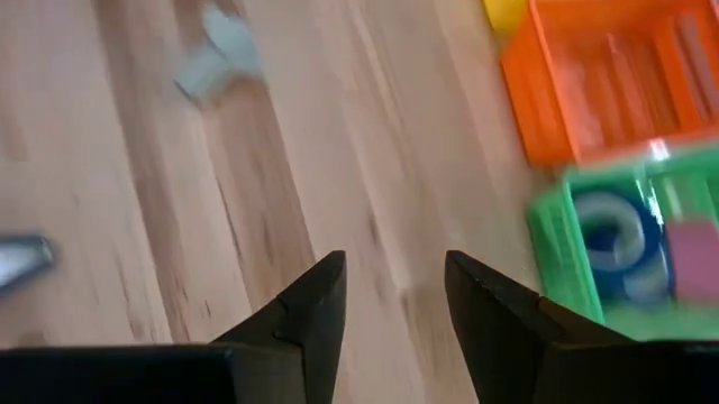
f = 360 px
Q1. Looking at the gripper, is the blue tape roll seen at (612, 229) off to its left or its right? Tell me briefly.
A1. Right, no doubt.

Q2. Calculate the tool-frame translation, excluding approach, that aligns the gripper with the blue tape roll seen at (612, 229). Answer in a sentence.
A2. Shift 149 mm right and 43 mm down.

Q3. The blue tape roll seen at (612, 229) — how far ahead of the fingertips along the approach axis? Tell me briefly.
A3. Around 118 mm forward.

